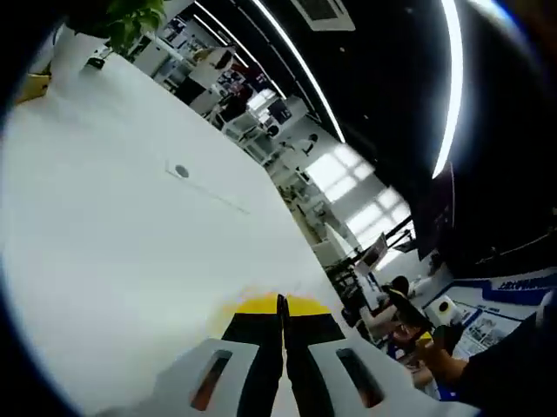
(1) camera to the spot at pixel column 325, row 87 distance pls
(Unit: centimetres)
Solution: 380.8
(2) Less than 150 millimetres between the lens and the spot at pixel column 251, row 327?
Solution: yes
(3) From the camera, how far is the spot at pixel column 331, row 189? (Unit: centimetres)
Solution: 511.5
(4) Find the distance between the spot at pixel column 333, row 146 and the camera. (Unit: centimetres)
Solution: 551.4
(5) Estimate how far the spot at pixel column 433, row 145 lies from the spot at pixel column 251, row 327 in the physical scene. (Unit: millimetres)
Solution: 3332
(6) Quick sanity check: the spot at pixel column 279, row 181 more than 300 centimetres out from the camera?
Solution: yes
